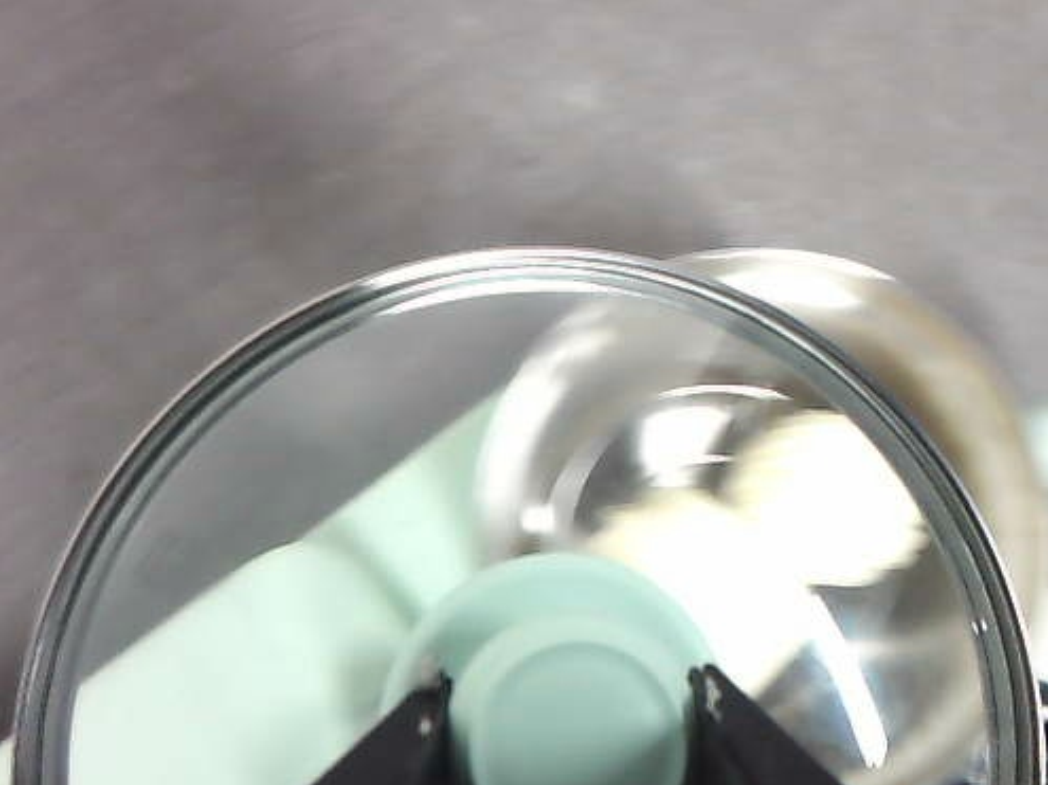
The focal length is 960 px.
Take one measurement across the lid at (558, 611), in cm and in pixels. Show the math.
True size ~ 15.1 cm
Edge pixels: (45, 611), (1013, 611)
Apparent size = 1013 - 45 = 968 px
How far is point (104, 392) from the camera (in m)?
0.388
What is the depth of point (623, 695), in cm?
10.9
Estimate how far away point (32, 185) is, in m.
0.403
